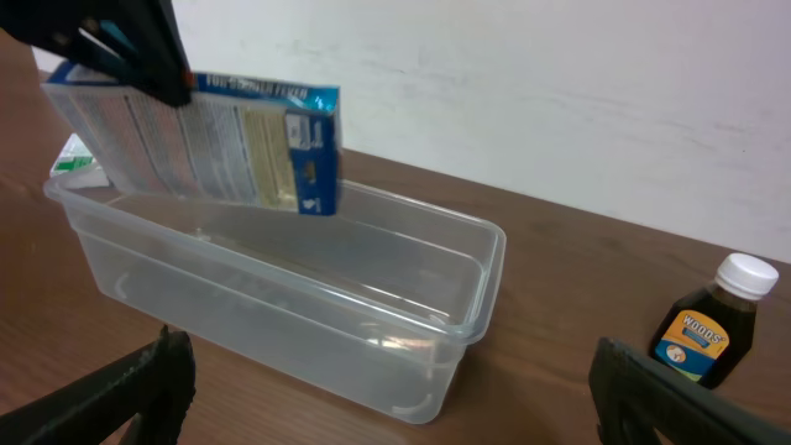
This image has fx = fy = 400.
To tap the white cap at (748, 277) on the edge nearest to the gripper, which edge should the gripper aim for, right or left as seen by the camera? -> Left.
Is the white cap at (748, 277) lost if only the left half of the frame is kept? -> Yes.
